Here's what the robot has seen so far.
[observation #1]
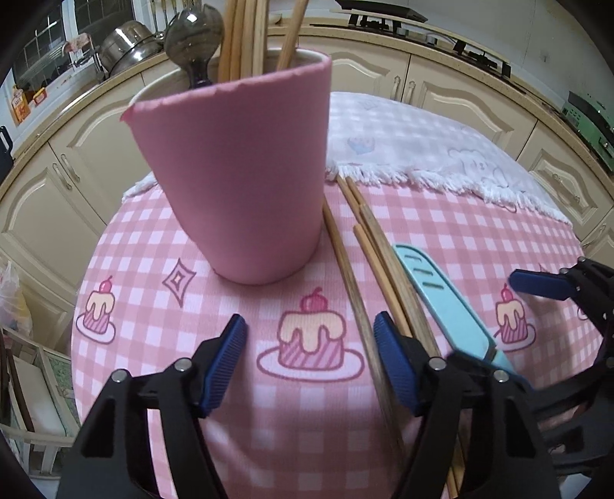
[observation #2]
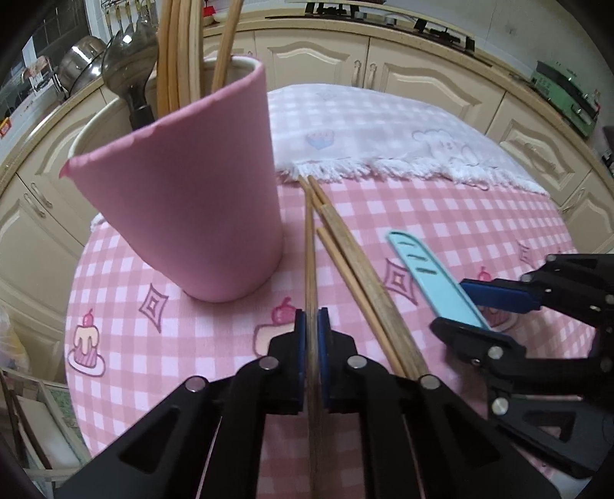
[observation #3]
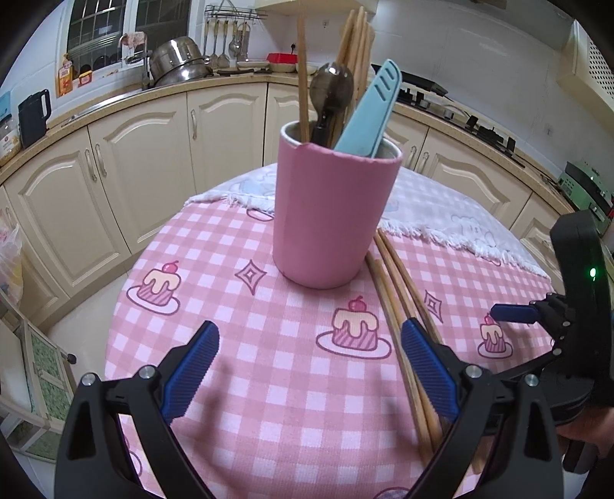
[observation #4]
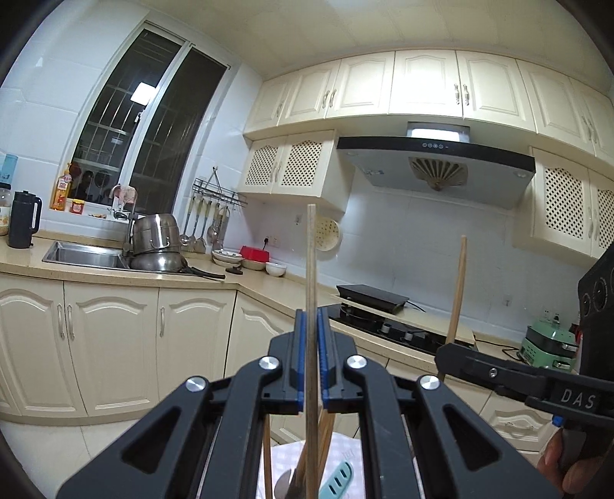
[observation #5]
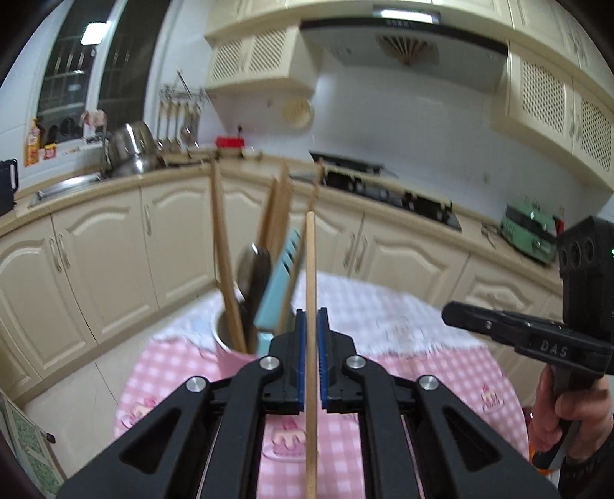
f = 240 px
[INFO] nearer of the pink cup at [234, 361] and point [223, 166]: The pink cup at [234, 361].
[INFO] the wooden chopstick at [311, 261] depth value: 14.2 centimeters.
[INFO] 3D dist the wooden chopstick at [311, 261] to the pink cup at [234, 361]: 9.8 centimeters.
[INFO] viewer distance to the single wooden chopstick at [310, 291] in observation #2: 13.4 centimeters.
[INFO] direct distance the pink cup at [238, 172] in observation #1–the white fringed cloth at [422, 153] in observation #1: 21.0 centimeters.
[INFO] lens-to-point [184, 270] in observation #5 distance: 118.1 centimeters.
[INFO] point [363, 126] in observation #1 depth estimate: 23.0 centimeters.
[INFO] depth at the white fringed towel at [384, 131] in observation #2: 21.3 centimeters.
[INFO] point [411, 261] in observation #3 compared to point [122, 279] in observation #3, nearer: Point [411, 261] in observation #3.
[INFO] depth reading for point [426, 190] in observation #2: 17.8 centimeters.
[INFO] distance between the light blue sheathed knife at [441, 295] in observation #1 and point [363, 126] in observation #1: 19.9 centimeters.
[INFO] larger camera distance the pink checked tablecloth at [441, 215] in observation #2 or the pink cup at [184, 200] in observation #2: The pink checked tablecloth.
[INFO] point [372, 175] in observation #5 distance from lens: 93.8 centimeters.
